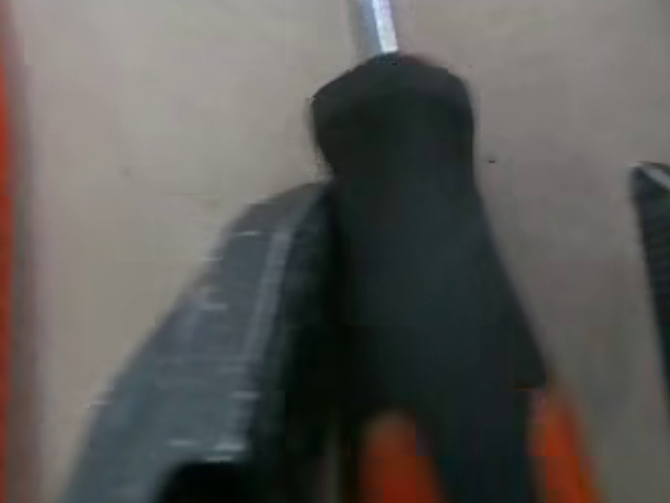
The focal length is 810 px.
In camera coordinates, point (15, 467) has a depth of 92 mm.
The distance separating point (15, 467) and point (389, 280) is roughly 45 mm.
The segment joining point (108, 92) and point (349, 41) has a length of 33 mm.
The range from the camera to point (349, 41) is 109 mm.
Along the camera's viewing axis, point (389, 280) is 90 mm out.
Of point (589, 108) and point (556, 469), the camera is closer to point (556, 469).
Point (108, 92) appears at a camera distance of 107 mm.
The range from the camera to point (601, 361) is 92 mm.
